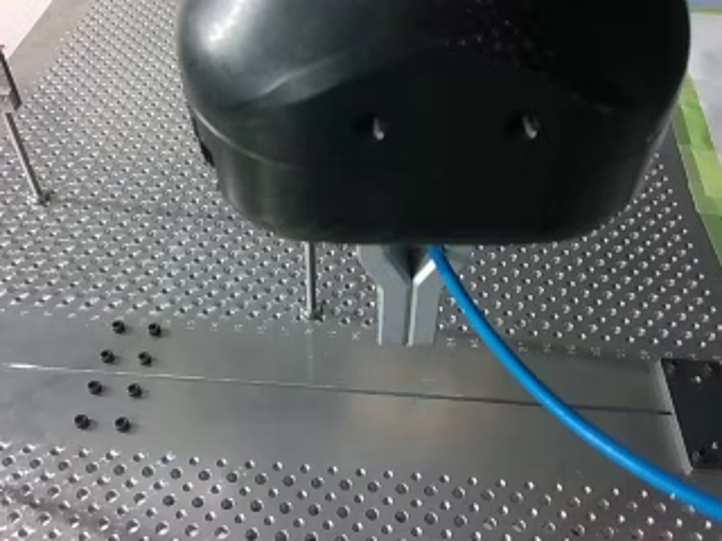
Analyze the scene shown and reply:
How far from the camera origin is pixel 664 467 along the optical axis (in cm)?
50.0

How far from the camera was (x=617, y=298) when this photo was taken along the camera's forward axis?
0.613m

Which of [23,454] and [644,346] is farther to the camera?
[644,346]

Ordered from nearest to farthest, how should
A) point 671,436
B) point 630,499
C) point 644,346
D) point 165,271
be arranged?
point 630,499 < point 671,436 < point 644,346 < point 165,271

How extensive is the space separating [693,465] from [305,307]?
324mm

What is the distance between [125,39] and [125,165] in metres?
0.262

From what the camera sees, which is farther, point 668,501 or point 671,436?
point 671,436

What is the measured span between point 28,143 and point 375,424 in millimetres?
499

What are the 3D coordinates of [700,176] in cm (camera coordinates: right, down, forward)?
(36.0, -9.9, 73.7)

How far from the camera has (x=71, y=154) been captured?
72.9 cm

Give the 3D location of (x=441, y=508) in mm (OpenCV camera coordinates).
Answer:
(56, 166, 473)

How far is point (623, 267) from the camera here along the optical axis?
642 mm

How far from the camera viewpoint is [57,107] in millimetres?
786

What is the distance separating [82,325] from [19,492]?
5.86 inches

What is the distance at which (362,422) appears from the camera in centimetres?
51.9

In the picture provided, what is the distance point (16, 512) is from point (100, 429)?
0.076 meters

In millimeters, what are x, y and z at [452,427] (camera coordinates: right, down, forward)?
(69, 119, 518)

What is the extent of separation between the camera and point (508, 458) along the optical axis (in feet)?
1.646

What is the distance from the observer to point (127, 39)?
2.925 feet

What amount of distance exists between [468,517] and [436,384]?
0.364ft

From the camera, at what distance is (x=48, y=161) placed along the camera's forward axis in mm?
720

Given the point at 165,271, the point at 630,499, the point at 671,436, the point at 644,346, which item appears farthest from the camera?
the point at 165,271

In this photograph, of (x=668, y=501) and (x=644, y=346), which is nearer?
(x=668, y=501)
